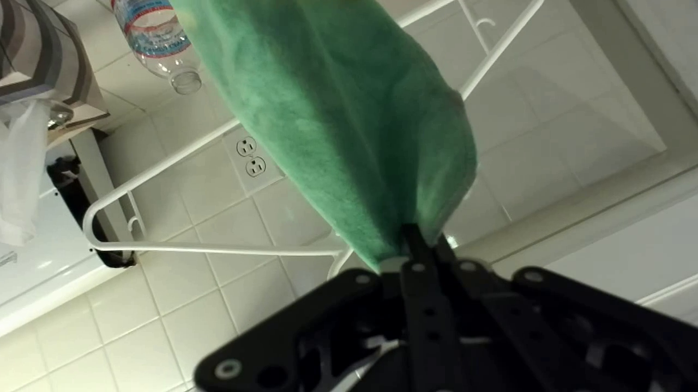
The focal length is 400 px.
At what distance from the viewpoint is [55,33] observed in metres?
0.433

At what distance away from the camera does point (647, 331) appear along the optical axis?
3.77 inches

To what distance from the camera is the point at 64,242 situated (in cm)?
56.9

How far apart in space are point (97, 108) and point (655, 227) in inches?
21.84

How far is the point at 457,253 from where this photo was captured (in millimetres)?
565

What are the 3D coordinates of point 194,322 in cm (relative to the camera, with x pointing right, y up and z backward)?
(-24.6, -19.5, -62.5)

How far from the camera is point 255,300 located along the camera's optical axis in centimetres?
61.3

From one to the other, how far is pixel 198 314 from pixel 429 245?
57.5cm

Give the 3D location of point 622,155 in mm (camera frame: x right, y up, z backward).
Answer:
(374, 58, -553)

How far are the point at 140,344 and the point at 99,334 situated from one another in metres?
0.077

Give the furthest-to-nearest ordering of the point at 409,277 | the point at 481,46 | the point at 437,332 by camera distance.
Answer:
the point at 481,46, the point at 409,277, the point at 437,332

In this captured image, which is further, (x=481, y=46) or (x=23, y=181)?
(x=481, y=46)

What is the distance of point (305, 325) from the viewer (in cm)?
9.8

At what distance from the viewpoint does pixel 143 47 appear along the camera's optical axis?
1.293 feet

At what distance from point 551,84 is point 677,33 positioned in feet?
0.582

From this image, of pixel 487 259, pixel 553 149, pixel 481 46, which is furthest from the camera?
pixel 481 46

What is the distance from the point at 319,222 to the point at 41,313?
0.467 meters

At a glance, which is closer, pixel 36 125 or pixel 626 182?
pixel 36 125

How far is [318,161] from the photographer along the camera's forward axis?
159 mm

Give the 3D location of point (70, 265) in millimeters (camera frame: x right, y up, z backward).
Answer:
(-398, -96, -565)

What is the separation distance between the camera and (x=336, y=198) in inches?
6.36

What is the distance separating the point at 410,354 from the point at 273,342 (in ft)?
0.106

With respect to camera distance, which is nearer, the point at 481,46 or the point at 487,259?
the point at 487,259
